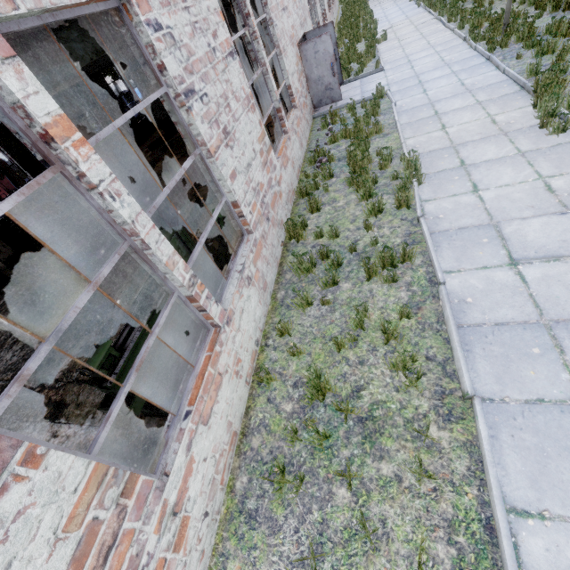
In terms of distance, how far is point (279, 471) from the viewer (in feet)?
11.3

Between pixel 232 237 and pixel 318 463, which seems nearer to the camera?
pixel 318 463

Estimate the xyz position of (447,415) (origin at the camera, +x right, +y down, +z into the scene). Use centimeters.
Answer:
(185, 149, 324)

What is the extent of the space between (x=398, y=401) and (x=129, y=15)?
17.4ft

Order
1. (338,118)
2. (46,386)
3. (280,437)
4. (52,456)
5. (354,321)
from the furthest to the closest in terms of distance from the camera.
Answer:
(338,118), (46,386), (354,321), (280,437), (52,456)

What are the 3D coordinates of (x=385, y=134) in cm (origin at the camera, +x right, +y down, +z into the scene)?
(291, -436, 829)

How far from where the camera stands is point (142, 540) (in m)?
2.38

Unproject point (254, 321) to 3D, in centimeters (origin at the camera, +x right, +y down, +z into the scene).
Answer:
(-51, 60, 471)

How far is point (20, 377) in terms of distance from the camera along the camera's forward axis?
1.85 meters

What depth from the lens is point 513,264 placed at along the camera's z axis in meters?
4.21

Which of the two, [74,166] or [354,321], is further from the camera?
[354,321]

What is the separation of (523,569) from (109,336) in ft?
15.9

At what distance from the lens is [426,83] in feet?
32.1

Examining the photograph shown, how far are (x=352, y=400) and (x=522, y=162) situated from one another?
5728 mm

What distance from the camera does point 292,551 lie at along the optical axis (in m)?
2.92

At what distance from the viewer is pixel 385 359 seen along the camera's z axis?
3.92 meters

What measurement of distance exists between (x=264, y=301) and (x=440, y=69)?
11.2 metres

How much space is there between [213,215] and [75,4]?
92.6 inches

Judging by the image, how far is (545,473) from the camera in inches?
105

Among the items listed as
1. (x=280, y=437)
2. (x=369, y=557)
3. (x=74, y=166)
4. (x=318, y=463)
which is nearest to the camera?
(x=74, y=166)

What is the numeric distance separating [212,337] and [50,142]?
8.23ft

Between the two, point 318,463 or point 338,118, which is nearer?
point 318,463

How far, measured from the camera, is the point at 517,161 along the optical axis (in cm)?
563
